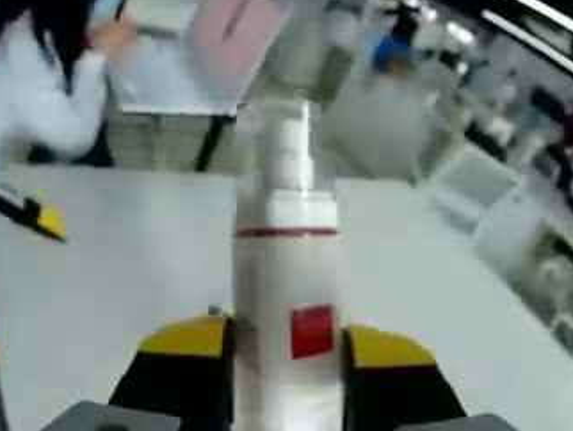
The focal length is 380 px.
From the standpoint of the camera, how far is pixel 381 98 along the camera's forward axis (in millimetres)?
2831

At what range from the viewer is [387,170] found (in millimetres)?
2946

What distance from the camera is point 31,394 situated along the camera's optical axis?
0.316 meters

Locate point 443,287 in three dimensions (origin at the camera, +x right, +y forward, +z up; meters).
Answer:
(0.375, 0.848, -0.185)

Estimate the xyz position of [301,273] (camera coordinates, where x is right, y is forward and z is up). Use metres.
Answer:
(0.004, 0.102, -0.016)

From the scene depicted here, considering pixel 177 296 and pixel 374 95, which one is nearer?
pixel 177 296

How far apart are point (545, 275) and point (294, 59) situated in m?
3.060

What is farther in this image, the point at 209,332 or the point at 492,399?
the point at 492,399

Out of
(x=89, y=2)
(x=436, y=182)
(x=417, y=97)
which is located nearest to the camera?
(x=89, y=2)

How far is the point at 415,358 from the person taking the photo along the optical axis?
0.090 m

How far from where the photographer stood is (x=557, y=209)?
224.3 centimetres

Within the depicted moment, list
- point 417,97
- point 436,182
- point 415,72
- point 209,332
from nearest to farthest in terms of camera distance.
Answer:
point 209,332 < point 436,182 < point 417,97 < point 415,72

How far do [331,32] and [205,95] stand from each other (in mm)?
3111

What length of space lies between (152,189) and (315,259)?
62.7cm

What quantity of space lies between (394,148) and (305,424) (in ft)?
9.579

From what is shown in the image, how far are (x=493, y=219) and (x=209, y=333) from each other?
2.419m

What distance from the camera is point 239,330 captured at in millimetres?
109

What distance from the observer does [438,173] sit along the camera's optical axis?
1.766 meters

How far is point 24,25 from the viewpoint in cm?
53.2

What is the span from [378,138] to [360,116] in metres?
0.258

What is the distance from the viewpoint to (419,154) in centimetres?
269.6

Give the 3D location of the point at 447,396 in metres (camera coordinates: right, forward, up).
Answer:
(0.036, 0.074, -0.043)

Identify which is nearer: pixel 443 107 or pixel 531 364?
pixel 531 364
